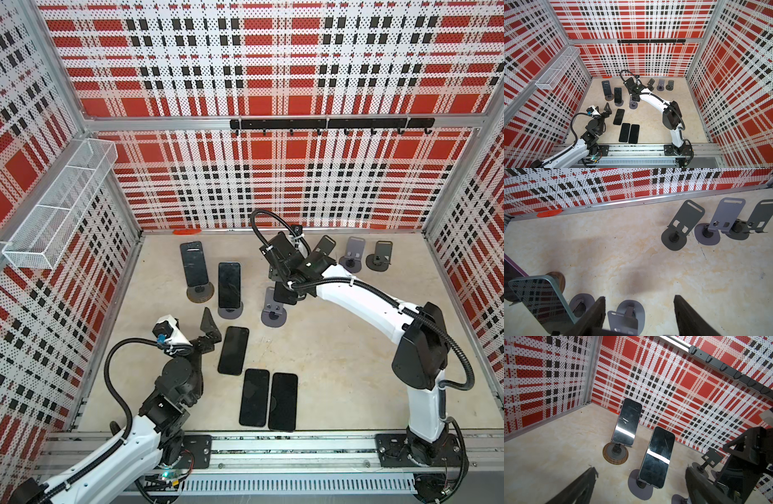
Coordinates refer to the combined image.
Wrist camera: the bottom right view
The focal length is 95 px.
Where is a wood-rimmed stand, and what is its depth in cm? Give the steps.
Position in the image: (619, 459)
Edges: (602, 450), (628, 457)
Span in the image = √((628 − 602)² + (457 − 450)²) = 27 px
Real span ≈ 9.2 cm
Depth = focal length × real span / span in the image = 95 × 9.2 / 27 = 32.4 cm
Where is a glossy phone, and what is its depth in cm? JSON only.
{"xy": [657, 458], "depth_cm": 26.4}
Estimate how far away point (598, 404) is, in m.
0.644
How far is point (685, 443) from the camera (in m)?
0.710
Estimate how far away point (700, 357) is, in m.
0.453
